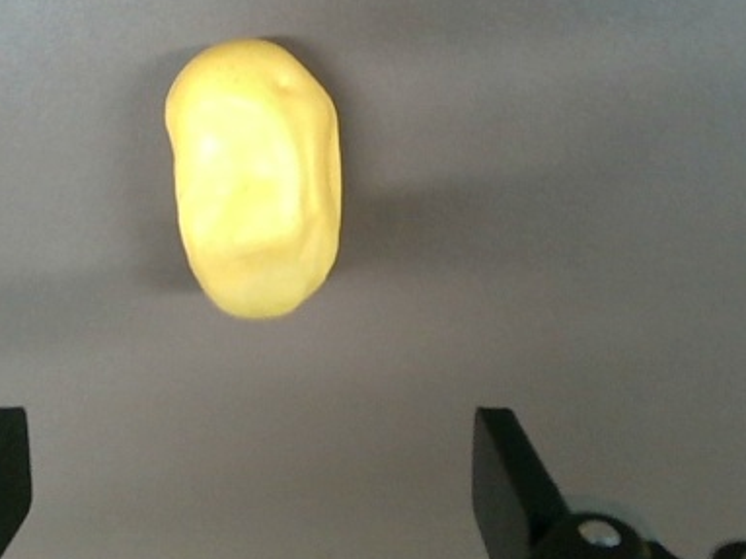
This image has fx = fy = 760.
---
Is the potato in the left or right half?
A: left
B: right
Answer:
A
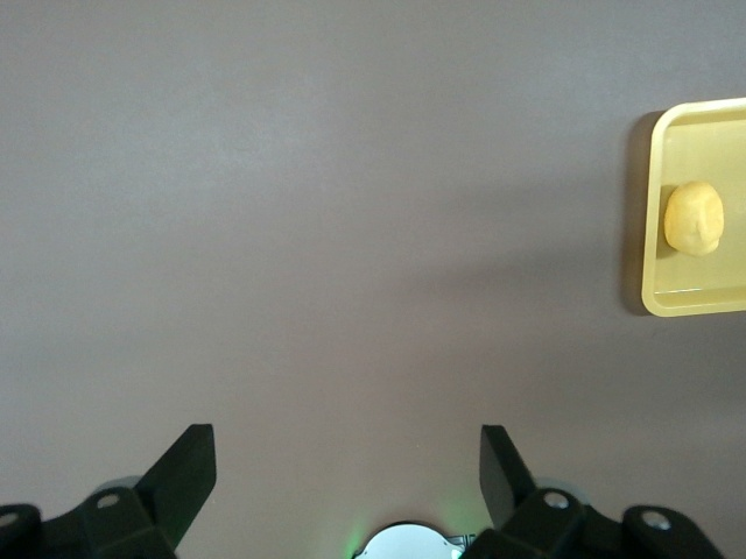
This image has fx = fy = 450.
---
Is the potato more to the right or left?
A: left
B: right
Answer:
B
